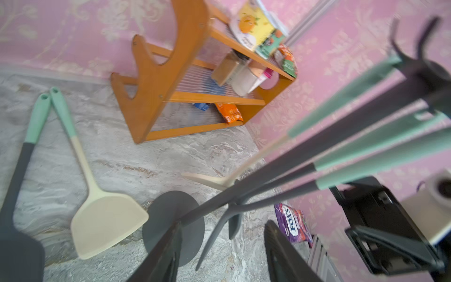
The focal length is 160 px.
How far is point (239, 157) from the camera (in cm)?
62.3
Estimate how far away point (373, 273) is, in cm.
19.8
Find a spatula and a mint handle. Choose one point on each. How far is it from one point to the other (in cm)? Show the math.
Spatula: pixel (110, 215), depth ~ 25.8 cm
Mint handle: pixel (58, 101), depth ~ 31.2 cm
Difference in the image plane ~ 23.5 cm
Depth difference = 31.2 - 25.8 = 5.4 cm
Distance = sqrt(difference in the image plane**2 + depth difference**2) = sqrt(23.5**2 + 5.4**2) = 24.1 cm
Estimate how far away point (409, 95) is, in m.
0.11
